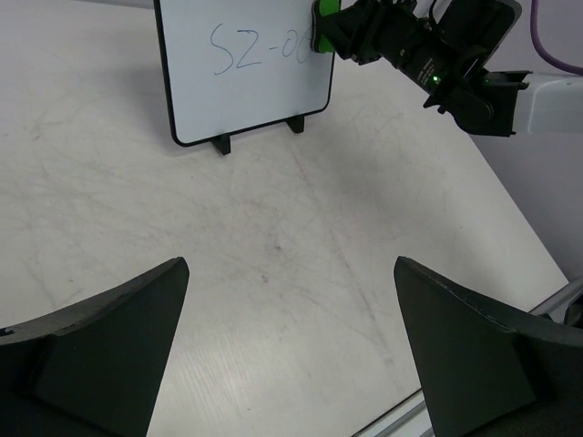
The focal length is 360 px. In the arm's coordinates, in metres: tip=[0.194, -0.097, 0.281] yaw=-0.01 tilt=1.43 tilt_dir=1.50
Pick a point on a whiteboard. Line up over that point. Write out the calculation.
Whiteboard: pixel (243, 70)
Where the gripper would land: (187, 365)
Offset right in the picture ≈ 0.005 m
Offset up in the picture ≈ 0.353 m
Picture right, in the arm's axes = (cos(yaw), sin(yaw)) = (cos(-0.01), sin(-0.01)) = (1.000, -0.010)
Picture up, in the arm's axes = (-sin(yaw), cos(yaw)) = (0.010, 1.000)
Move = offset right * picture right + offset up * picture up = 0.005 * (1.000, -0.010) + 0.353 * (0.010, 1.000) = (0.009, 0.353) m
New position = tip + move = (0.194, -0.097) + (0.009, 0.353) = (0.203, 0.256) m
Length of the move = sqrt(0.009^2 + 0.353^2) = 0.353 m
Lined up already (within 0.02 m)? 0.353 >= 0.02, so no
